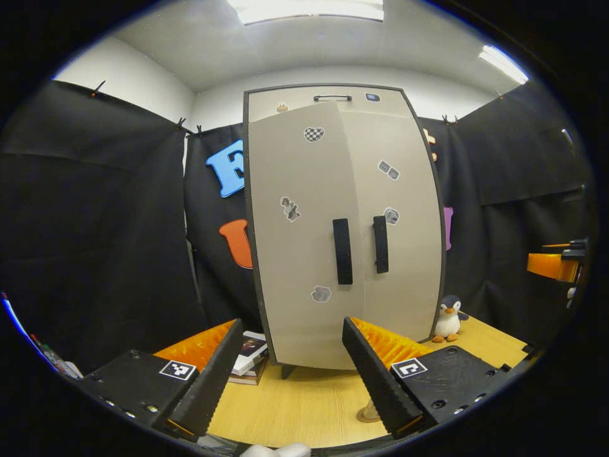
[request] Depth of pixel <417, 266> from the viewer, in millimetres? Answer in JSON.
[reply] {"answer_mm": 419}
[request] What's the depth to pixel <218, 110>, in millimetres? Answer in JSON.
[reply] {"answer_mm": 1375}
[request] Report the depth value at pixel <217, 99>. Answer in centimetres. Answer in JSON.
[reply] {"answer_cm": 137.7}
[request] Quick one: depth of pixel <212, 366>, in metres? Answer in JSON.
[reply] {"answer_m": 0.072}
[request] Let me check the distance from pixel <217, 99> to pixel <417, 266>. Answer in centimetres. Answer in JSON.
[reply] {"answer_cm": 203.8}
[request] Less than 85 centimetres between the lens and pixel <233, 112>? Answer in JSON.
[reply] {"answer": false}
